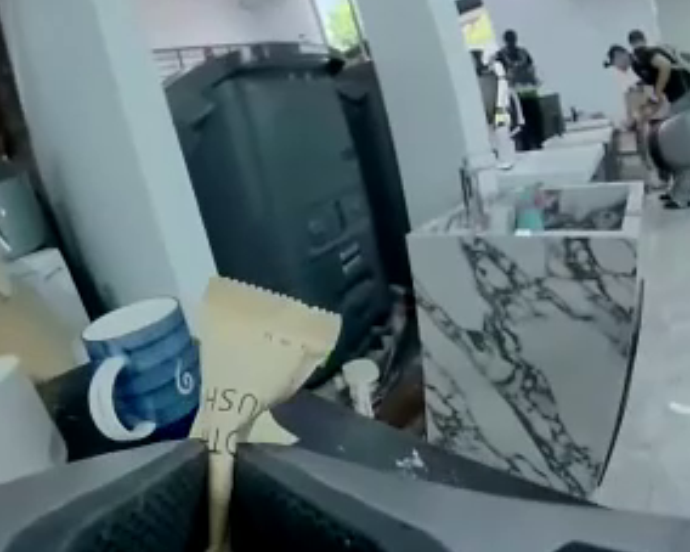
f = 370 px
distance camera to the packet	11.2 cm.
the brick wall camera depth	Brick wall not found.
